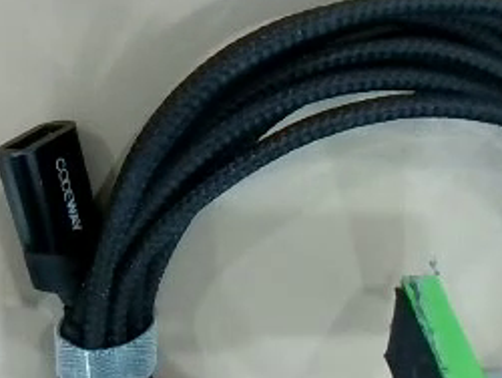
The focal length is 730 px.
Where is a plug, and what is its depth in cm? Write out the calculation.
Pixel: (41, 163)
Edges: (15, 225), (93, 203)
Size in the image = √((93 − 15)² + (225 − 203)²) = 81 px
True size ≈ 1.5 cm
Depth = focal length × true size / size in the image = 730 × 1.5 / 81 = 13.5 cm
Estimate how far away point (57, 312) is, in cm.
15.7
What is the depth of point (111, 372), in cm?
13.6
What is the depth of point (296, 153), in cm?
14.6
